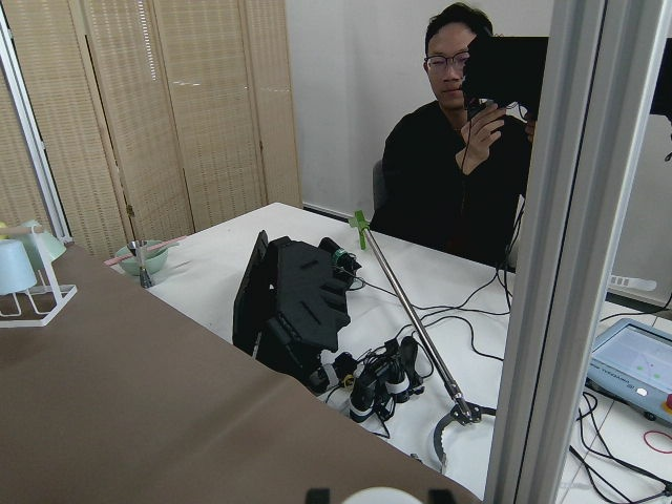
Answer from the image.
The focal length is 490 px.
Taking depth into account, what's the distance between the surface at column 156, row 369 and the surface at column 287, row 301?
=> 23.8 cm.
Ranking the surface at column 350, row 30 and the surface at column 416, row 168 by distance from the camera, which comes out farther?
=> The surface at column 350, row 30.
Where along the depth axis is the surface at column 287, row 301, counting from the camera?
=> 85.9 cm.
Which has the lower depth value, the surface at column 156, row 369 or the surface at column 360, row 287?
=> The surface at column 156, row 369.
